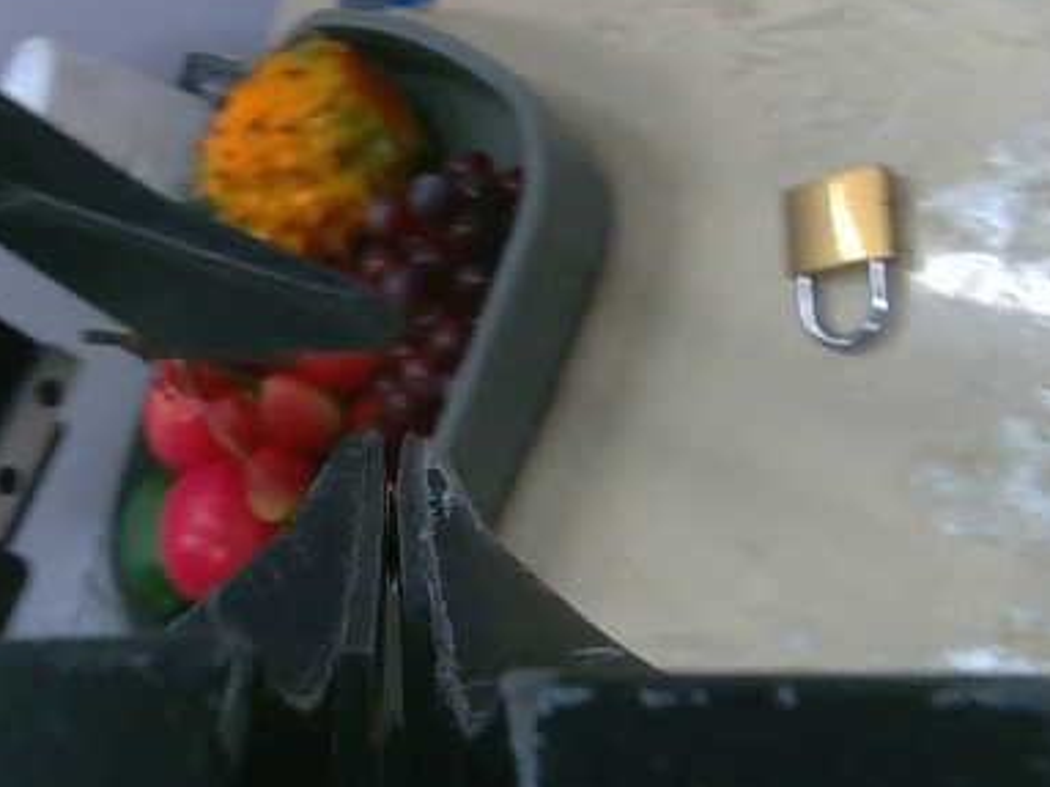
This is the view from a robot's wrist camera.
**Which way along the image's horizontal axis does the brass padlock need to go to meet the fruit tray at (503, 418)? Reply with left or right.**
left

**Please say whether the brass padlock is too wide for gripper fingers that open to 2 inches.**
no

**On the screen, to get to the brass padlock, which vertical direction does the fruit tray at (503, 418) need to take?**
up

